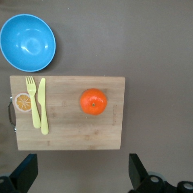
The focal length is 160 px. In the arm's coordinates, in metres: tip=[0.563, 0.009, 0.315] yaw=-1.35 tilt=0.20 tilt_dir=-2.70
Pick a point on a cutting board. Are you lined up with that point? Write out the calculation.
Cutting board: at (68, 132)
Where the gripper would land: (85, 93)
Error right in the picture ≈ -0.057 m
Error up in the picture ≈ -0.134 m
Picture right, in the arm's axes = (cos(yaw), sin(yaw)) = (cos(-1.35), sin(-1.35)) = (0.219, -0.976)
Picture up, in the arm's axes = (-sin(yaw), cos(yaw)) = (0.976, 0.219)
Move = error right * picture right + error up * picture up = -0.057 * (0.219, -0.976) + (-0.134) * (0.976, 0.219) = (-0.143, 0.026) m
New position = tip + move = (0.563, 0.009) + (-0.143, 0.026) = (0.420, 0.035) m
Distance to move = sqrt((-0.143)^2 + 0.026^2) = 0.145 m
Lined up (within 0.02 m)? 0.145 >= 0.02, so no
